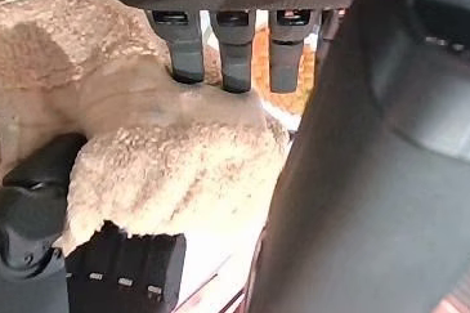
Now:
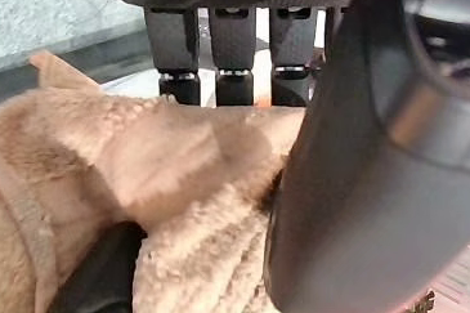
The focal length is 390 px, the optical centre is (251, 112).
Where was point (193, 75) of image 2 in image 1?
out of view
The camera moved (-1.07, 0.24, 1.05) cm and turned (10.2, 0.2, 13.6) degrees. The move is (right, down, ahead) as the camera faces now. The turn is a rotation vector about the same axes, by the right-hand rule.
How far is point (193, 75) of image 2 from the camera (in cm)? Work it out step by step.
Match in image 1: out of view, so can't triangulate
Depth by eye ≈ 14.5 cm
